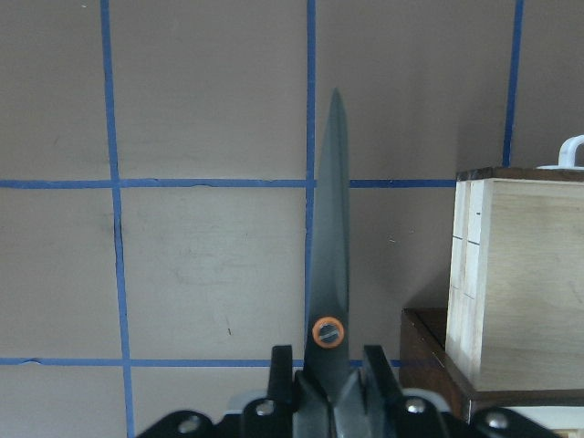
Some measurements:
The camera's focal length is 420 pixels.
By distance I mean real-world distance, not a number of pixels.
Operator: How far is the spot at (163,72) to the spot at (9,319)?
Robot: 0.38m
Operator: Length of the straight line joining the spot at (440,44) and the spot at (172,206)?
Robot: 0.38m
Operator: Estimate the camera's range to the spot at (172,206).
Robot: 0.53m
